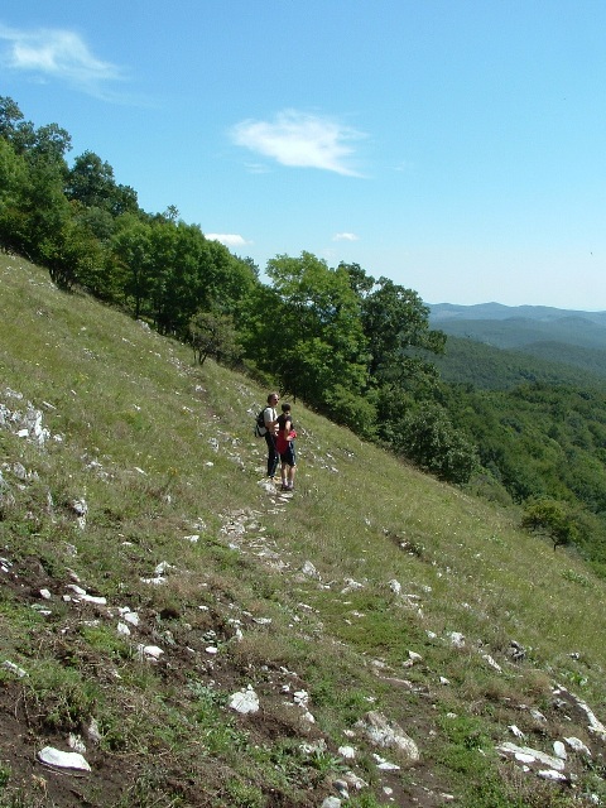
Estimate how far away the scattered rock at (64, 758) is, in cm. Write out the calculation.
Edge pixels: (37, 753), (89, 765)
Real size ~ 37.1 cm
Size in the image = sqrt((89 - 37)**2 + (765 - 753)**2) = 53 px
Focal length ~ 620 px
Depth = focal length * real size / size in the image = 620 * 37.1 / 53 = 434.0 cm
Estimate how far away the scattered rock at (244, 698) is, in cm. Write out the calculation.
Edge pixels: (230, 708), (257, 694)
Real size ~ 28.8 cm
Size in the image = sqrt((257 - 230)**2 + (708 - 694)**2) = 30 px
Depth = focal length * real size / size in the image = 620 * 28.8 / 30 = 595.2 cm
